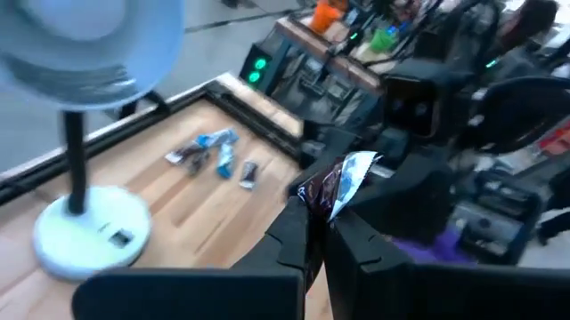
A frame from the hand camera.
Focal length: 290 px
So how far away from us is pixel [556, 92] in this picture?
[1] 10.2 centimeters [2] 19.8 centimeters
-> 2
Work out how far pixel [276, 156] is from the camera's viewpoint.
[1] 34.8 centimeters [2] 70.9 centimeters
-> 2
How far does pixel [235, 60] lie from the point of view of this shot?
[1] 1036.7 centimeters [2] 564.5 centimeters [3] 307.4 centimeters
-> 3
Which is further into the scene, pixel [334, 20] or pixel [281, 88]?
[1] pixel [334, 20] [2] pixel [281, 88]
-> 2
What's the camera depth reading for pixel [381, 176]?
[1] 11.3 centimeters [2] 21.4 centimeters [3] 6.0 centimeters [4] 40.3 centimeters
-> 2
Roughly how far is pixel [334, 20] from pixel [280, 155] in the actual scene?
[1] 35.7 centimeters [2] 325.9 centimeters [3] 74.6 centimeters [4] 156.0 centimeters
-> 4
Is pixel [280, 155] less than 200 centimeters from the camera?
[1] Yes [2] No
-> 1
